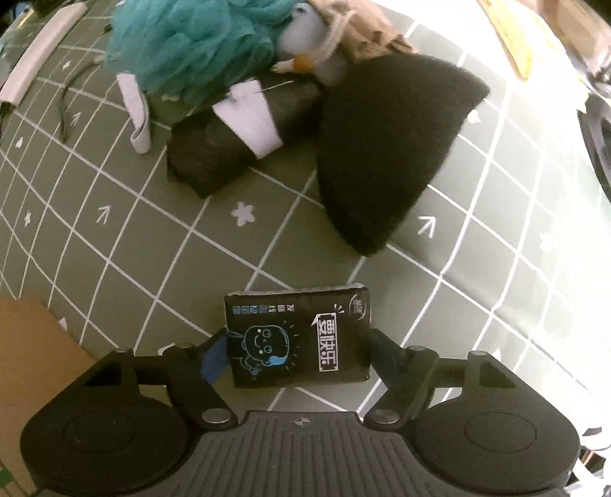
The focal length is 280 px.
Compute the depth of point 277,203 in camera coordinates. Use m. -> 0.162m, roughly.
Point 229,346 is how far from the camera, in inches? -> 4.9in or so.
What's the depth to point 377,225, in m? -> 0.119m or so.
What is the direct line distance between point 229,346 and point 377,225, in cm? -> Looks like 8.5cm.
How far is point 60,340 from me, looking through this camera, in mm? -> Point 60,340 sits about 153mm away.
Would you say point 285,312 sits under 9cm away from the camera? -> No.
